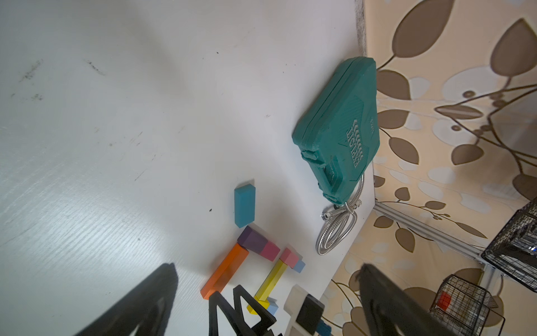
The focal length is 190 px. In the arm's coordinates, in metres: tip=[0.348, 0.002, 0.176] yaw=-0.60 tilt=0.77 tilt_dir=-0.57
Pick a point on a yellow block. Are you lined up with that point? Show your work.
Yellow block: at (278, 268)
Spot straight below the gripper: (163, 167)
Offset right in the image: about 0.172 m
Offset up in the image: about -0.289 m
Image right, in the arm's axes = (cos(yaw), sin(yaw)) = (cos(-0.60), sin(-0.60)) = (0.825, -0.565)
Image up, in the arm's axes = (-sin(yaw), cos(yaw)) = (0.565, 0.825)
Move = offset right * image right + offset up * image up = 0.172 * (0.825, -0.565) + (-0.289) * (0.565, 0.825) = (-0.021, -0.336) m
Goal = tip + move = (0.348, 0.002) + (-0.021, -0.336) = (0.327, -0.334) m
Length of the move = sqrt((-0.021)^2 + (-0.336)^2) = 0.337 m
Lined up (within 0.02 m)? 0.337 >= 0.02, so no
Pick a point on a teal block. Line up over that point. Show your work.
Teal block: at (245, 193)
Spot straight below the gripper: (163, 167)
Offset right in the image: about 0.092 m
Offset up in the image: about -0.064 m
Image right, in the arm's axes = (cos(yaw), sin(yaw)) = (cos(-0.60), sin(-0.60)) = (0.825, -0.565)
Image up, in the arm's axes = (-sin(yaw), cos(yaw)) = (0.565, 0.825)
Move = offset right * image right + offset up * image up = 0.092 * (0.825, -0.565) + (-0.064) * (0.565, 0.825) = (0.040, -0.105) m
Goal = tip + move = (0.348, 0.002) + (0.040, -0.105) = (0.388, -0.103) m
Length of the move = sqrt(0.040^2 + (-0.105)^2) = 0.112 m
Lined up before the move (within 0.02 m)? 0.112 >= 0.02, so no
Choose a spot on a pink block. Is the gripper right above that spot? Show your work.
Pink block: at (271, 250)
Spot straight below the gripper: (163, 167)
Offset right in the image: about 0.145 m
Offset up in the image: about -0.211 m
Image right, in the arm's axes = (cos(yaw), sin(yaw)) = (cos(-0.60), sin(-0.60)) = (0.825, -0.565)
Image up, in the arm's axes = (-sin(yaw), cos(yaw)) = (0.565, 0.825)
Move = offset right * image right + offset up * image up = 0.145 * (0.825, -0.565) + (-0.211) * (0.565, 0.825) = (0.000, -0.256) m
Goal = tip + move = (0.348, 0.002) + (0.000, -0.256) = (0.348, -0.254) m
Length of the move = sqrt(0.000^2 + (-0.256)^2) = 0.256 m
Lined up (within 0.02 m)? 0.256 >= 0.02, so no
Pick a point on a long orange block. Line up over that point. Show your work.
Long orange block: at (237, 254)
Spot straight below the gripper: (163, 167)
Offset right in the image: about 0.073 m
Offset up in the image: about -0.171 m
Image right, in the arm's axes = (cos(yaw), sin(yaw)) = (cos(-0.60), sin(-0.60)) = (0.825, -0.565)
Image up, in the arm's axes = (-sin(yaw), cos(yaw)) = (0.565, 0.825)
Move = offset right * image right + offset up * image up = 0.073 * (0.825, -0.565) + (-0.171) * (0.565, 0.825) = (-0.036, -0.182) m
Goal = tip + move = (0.348, 0.002) + (-0.036, -0.182) = (0.312, -0.180) m
Length of the move = sqrt((-0.036)^2 + (-0.182)^2) = 0.186 m
Lined up before the move (within 0.02 m)? 0.186 >= 0.02, so no
